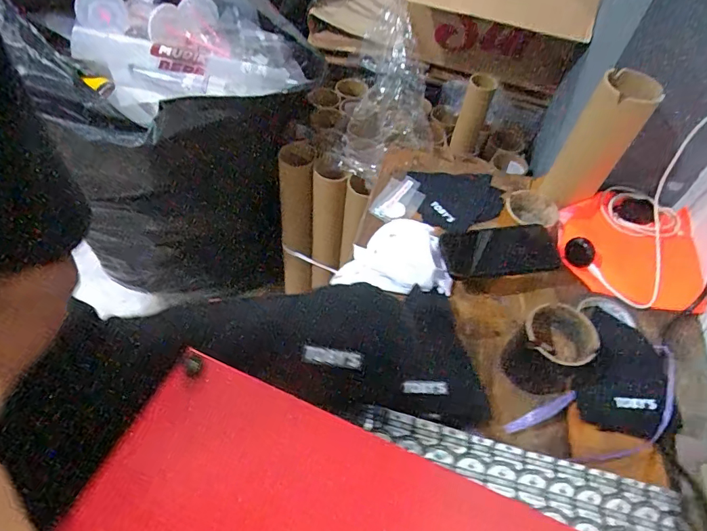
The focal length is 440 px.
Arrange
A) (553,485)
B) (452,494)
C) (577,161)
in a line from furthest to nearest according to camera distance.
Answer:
(577,161), (553,485), (452,494)

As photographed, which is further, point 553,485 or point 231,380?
point 553,485

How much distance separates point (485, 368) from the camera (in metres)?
0.591

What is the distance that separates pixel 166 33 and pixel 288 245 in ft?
2.045

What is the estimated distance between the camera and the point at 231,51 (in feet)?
3.731

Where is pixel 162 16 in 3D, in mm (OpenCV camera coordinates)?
(-493, -642, 1141)

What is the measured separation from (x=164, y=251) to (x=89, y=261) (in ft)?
0.514

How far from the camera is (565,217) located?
2.569ft

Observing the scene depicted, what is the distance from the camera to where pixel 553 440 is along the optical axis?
54.9cm

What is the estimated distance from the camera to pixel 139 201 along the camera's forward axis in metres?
0.904

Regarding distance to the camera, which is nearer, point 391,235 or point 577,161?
point 391,235

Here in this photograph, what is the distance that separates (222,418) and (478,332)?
40.0 cm

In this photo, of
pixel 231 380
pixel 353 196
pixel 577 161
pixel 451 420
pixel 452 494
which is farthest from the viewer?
pixel 353 196

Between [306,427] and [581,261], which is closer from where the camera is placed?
[306,427]

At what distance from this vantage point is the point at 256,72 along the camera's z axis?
101.1 centimetres

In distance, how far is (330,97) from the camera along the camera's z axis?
3.957ft

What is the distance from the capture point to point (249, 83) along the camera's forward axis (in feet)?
3.325

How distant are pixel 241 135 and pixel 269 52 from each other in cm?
43.2

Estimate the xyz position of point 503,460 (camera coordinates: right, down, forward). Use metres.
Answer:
(0.160, 0.209, 0.473)

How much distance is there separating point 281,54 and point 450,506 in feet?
3.837

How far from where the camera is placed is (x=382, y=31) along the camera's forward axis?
1219mm

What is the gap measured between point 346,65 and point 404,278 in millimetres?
1004

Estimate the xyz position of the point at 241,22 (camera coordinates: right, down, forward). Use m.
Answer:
(-0.316, -0.687, 1.249)
